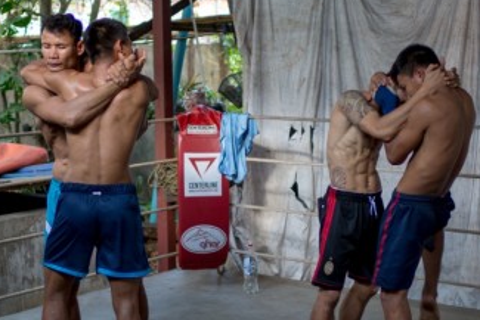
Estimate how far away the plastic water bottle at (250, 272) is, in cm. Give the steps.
Endpoints: (248, 245), (251, 293)
Actual size ≈ 31.3 cm
Size in pixels = √((251 − 248)² + (293 − 245)²) = 48 px
Focal length ≈ 960 px
Depth = focal length × actual size / size in pixels = 960 × 31.3 / 48 = 626.0 cm
